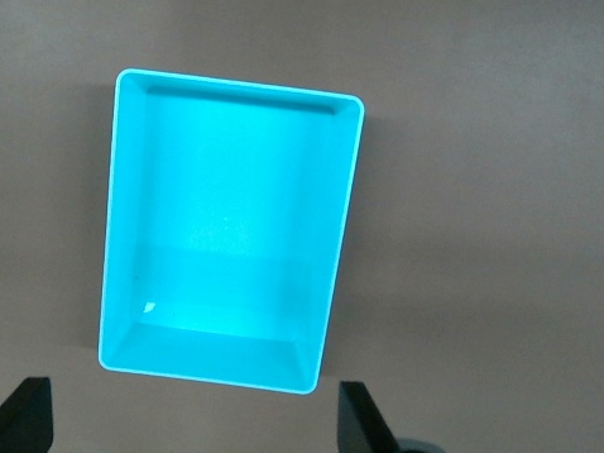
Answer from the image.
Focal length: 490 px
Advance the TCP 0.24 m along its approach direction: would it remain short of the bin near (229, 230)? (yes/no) yes
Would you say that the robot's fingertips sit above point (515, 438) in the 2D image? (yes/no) yes
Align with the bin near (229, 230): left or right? right
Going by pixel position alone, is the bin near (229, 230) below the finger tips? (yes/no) no
